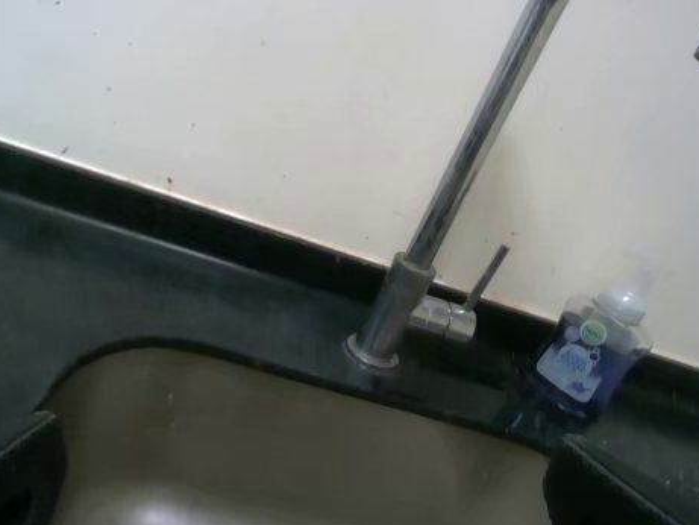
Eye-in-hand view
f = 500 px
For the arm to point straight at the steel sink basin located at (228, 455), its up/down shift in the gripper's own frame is 9.6 inches down.
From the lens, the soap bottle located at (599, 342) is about 17.2 inches away.
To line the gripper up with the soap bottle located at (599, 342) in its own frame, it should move 10.0 inches right and 7.1 inches down.
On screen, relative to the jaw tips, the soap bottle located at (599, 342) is higher.
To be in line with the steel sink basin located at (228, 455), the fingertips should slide 2.7 inches left.
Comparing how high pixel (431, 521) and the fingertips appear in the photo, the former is lower.
